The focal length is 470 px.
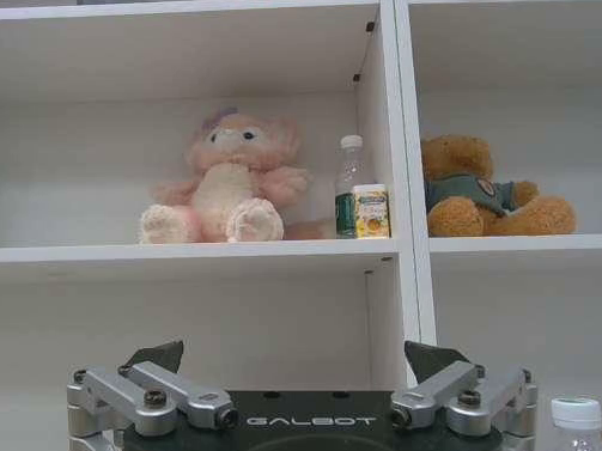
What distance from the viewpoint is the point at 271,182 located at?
716 mm

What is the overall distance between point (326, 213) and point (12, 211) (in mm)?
567

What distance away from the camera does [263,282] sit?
2.632ft

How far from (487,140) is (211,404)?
0.868 metres

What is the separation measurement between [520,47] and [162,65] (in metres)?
0.573

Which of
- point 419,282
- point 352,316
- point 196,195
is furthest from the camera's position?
point 352,316

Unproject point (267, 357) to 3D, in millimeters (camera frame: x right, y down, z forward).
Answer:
(-56, 221, 777)

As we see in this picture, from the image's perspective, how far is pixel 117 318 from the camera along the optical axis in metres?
0.780

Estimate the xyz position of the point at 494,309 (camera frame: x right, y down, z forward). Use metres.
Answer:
(0.329, 0.143, 0.811)

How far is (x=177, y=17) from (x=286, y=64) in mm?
199

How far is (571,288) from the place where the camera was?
2.697 feet

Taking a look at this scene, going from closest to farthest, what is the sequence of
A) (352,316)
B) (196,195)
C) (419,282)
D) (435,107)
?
(419,282) → (196,195) → (352,316) → (435,107)

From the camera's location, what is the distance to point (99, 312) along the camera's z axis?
78.1 centimetres

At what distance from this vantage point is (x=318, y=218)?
0.834 m

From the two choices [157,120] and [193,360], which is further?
[157,120]

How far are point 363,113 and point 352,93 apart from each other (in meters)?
0.093

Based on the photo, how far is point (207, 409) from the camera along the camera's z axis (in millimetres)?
113

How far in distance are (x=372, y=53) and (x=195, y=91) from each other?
1.070 feet

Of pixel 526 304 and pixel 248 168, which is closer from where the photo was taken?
pixel 248 168

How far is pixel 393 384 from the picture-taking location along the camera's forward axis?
24.34 inches

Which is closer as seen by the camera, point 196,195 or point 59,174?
point 196,195

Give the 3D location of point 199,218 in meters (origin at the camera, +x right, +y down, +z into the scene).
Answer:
(-0.148, -0.010, 0.676)

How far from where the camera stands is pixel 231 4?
64.7cm
